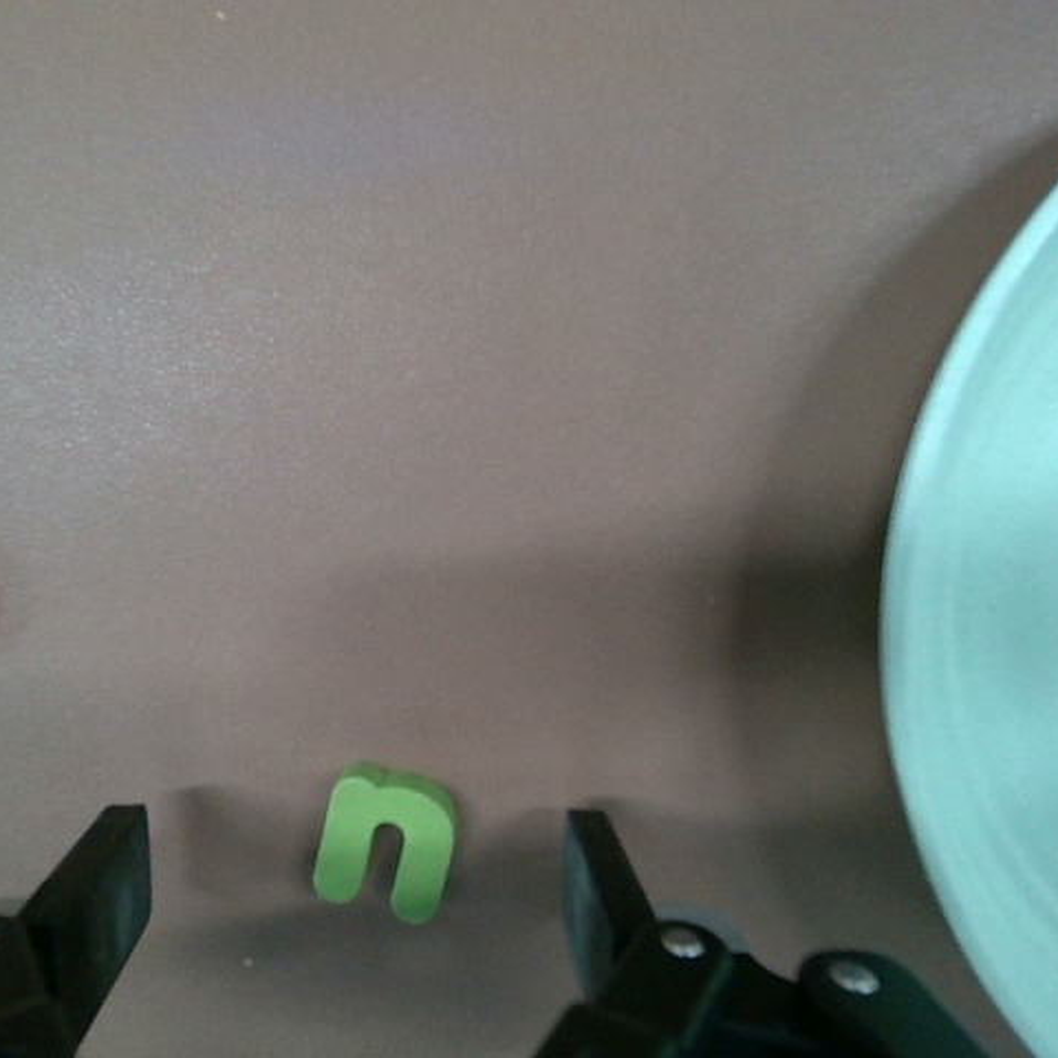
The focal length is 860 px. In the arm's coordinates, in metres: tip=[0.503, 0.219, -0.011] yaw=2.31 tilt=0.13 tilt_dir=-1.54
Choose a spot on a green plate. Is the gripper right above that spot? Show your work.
Green plate: pixel (1010, 664)
Spot straight below the gripper: (363, 843)
Offset right in the picture ≈ 0.110 m
Offset up in the picture ≈ 0.036 m
Picture right, in the arm's axes = (cos(yaw), sin(yaw)) = (cos(2.31), sin(2.31)) = (-0.674, 0.739)
Picture up, in the arm's axes = (-sin(yaw), cos(yaw)) = (-0.739, -0.674)
Move = offset right * picture right + offset up * picture up = 0.110 * (-0.674, 0.739) + 0.036 * (-0.739, -0.674) = (-0.101, 0.057) m
Target = tip + move = (0.503, 0.219) + (-0.101, 0.057) = (0.402, 0.276) m
Distance to move = sqrt((-0.101)^2 + 0.057^2) = 0.116 m
Lined up (within 0.02 m)? 0.116 >= 0.02, so no
